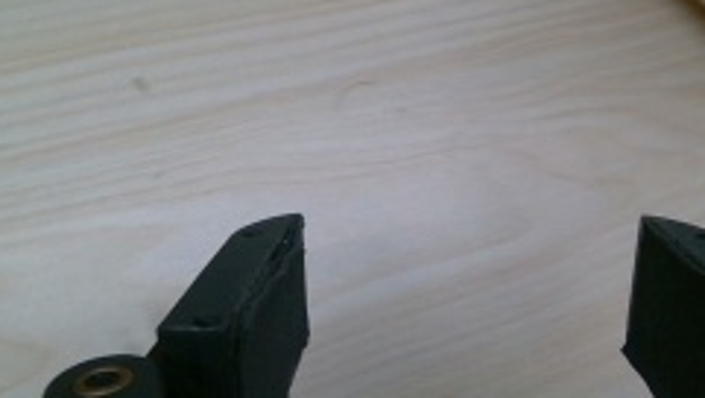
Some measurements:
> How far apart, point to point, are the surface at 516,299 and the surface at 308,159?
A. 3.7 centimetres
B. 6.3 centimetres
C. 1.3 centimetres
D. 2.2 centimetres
B.
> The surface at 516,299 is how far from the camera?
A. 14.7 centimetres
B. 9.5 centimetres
A.
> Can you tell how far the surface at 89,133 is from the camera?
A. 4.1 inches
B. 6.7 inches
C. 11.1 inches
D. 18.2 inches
B.
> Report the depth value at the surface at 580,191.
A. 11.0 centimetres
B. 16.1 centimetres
B.
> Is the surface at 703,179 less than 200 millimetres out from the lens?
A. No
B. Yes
B.
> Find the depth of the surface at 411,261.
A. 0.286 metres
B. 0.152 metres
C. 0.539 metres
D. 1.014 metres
B.
